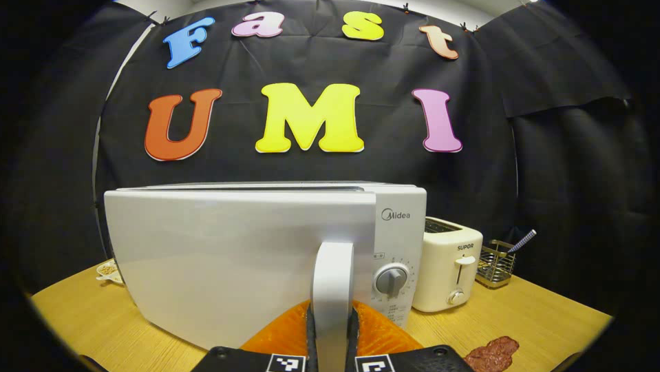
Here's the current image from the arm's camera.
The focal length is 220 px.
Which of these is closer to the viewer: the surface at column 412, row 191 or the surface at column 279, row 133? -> the surface at column 412, row 191
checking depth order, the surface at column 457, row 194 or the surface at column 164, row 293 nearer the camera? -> the surface at column 164, row 293
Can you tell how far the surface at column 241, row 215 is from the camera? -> 11.7 cm
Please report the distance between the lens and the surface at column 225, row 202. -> 11.6 cm
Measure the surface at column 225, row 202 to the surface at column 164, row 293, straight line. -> 11.4 cm
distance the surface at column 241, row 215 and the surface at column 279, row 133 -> 57.3 cm
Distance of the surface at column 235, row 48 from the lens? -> 62.7 cm
